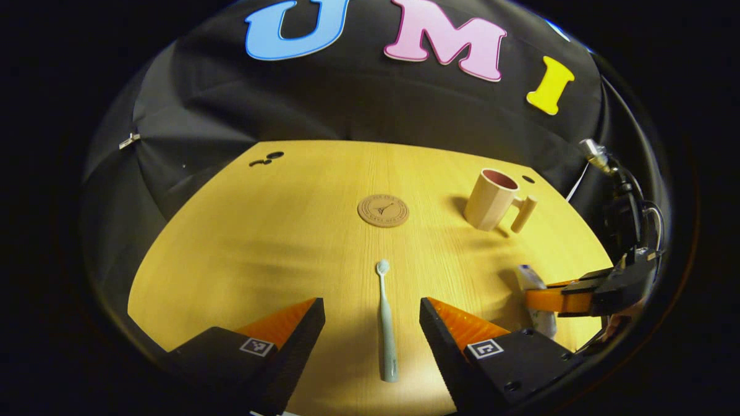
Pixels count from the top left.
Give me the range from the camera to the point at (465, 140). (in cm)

About 58.4 cm

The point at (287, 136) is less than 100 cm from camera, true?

Yes

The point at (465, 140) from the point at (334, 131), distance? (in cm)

About 44.0 cm

